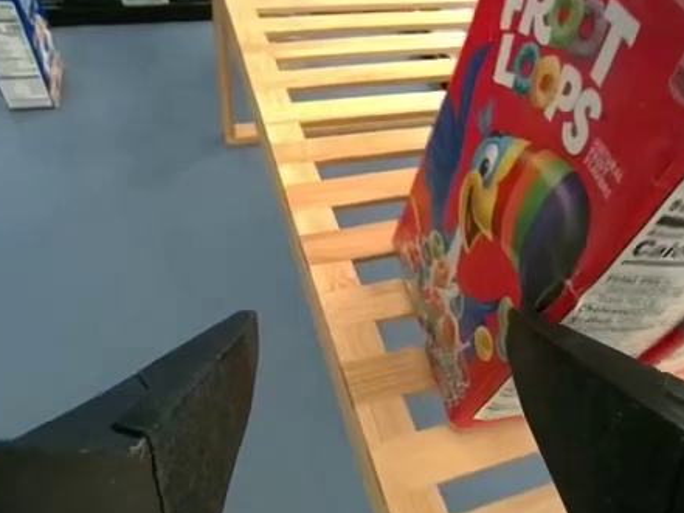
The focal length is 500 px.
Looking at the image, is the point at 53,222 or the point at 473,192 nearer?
the point at 473,192

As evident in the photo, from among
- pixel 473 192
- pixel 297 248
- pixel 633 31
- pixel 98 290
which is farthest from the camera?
pixel 98 290

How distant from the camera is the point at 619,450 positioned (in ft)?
0.23

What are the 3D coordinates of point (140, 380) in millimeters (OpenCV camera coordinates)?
(-29, 18, 74)

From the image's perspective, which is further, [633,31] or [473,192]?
[473,192]

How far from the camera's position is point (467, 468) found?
14.3 centimetres

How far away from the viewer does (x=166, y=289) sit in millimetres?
357

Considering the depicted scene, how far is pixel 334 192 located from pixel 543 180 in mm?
116

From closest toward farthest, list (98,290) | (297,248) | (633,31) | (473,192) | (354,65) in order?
1. (633,31)
2. (473,192)
3. (297,248)
4. (354,65)
5. (98,290)

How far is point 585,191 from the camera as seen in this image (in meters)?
0.09

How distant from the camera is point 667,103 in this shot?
0.07 meters

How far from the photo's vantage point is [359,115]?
23.9cm

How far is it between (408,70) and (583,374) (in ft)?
0.73

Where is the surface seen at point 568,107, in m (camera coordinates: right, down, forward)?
(0.042, -0.028, 0.092)

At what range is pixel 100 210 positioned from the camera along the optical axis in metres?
0.39

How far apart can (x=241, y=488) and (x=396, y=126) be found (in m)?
0.21

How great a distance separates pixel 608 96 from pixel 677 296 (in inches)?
1.75

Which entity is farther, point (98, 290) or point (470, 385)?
point (98, 290)

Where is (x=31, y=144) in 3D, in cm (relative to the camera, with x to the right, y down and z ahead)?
(-26.4, -9.5, 42.6)

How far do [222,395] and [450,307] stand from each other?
0.08 meters

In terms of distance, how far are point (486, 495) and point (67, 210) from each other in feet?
1.17

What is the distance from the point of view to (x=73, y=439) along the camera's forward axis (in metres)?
0.06

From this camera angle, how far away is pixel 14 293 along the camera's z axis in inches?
13.41
